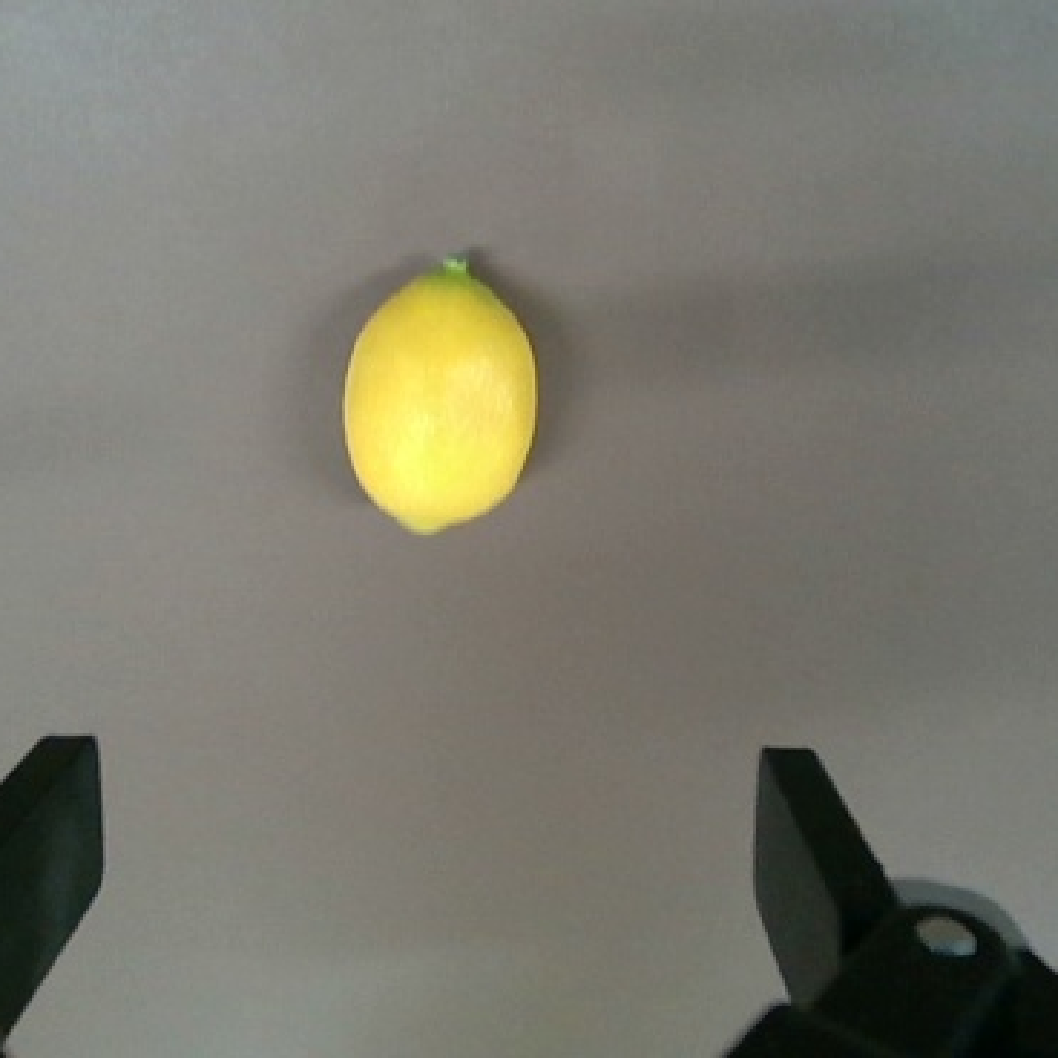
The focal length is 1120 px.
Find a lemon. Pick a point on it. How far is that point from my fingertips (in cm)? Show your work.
Where the fingertips would meet: pixel (430, 801), depth ≈ 16.4 cm
Lemon: pixel (444, 366), depth ≈ 33.8 cm
Forward = object depth - fingertip depth = 33.8 - 16.4 = 17.4 cm
Right of the fingertips ≈ -0.7 cm
Down from the fingertips ≈ -6.6 cm
Straight-line distance = √(forward² + right² + down²) = √(17.4² + (-0.7)² + (-6.6)²) = 18.6 cm
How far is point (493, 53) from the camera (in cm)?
35.9
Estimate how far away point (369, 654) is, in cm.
42.0
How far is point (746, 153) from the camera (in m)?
0.37
